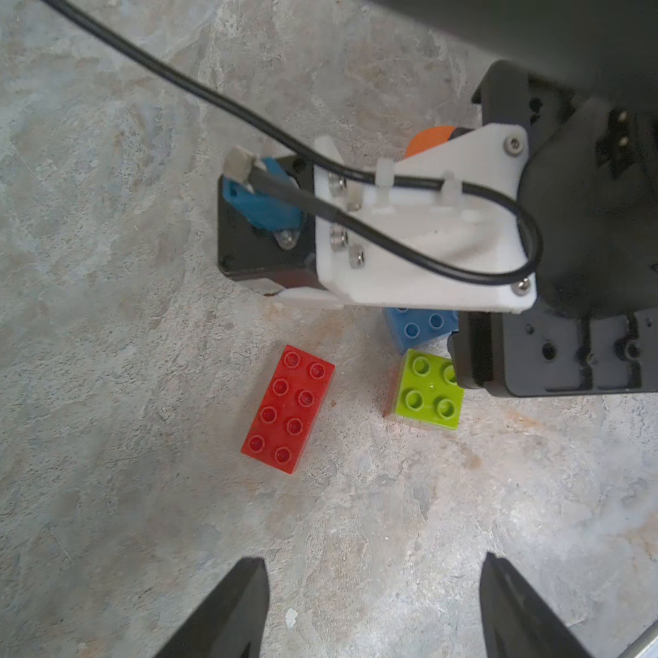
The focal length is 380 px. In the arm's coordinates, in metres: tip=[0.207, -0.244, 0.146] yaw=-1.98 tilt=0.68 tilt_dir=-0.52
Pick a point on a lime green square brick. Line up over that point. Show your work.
Lime green square brick: pixel (431, 394)
Spot straight below the gripper: (357, 496)
Gap right in the image ≈ 0.037 m
Gap up in the image ≈ 0.052 m
Image right, in the arm's axes = (cos(yaw), sin(yaw)) = (cos(-1.98), sin(-1.98)) = (-0.398, -0.917)
Image up, in the arm's axes = (-sin(yaw), cos(yaw)) = (0.917, -0.398)
Move = gap right · image right + gap up · image up = 0.037 · (-0.398, -0.917) + 0.052 · (0.917, -0.398) = (0.033, -0.055) m
Goal = tip + move = (0.207, -0.244) + (0.033, -0.055) = (0.240, -0.299) m
Distance to move = √(0.033² + (-0.055)²) = 0.064 m
Lined up before the move (within 0.02 m)? 0.064 ≥ 0.02, so no
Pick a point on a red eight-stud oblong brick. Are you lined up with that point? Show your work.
Red eight-stud oblong brick: pixel (276, 439)
Spot straight below the gripper: (357, 496)
Gap right in the image ≈ -0.046 m
Gap up in the image ≈ 0.031 m
Image right, in the arm's axes = (cos(yaw), sin(yaw)) = (cos(-1.98), sin(-1.98)) = (-0.398, -0.917)
Image up, in the arm's axes = (-sin(yaw), cos(yaw)) = (0.917, -0.398)
Move = gap right · image right + gap up · image up = -0.046 · (-0.398, -0.917) + 0.031 · (0.917, -0.398) = (0.047, 0.030) m
Goal = tip + move = (0.207, -0.244) + (0.047, 0.030) = (0.254, -0.214) m
Distance to move = √(0.047² + 0.030²) = 0.056 m
Lined up (within 0.02 m)? 0.056 ≥ 0.02, so no
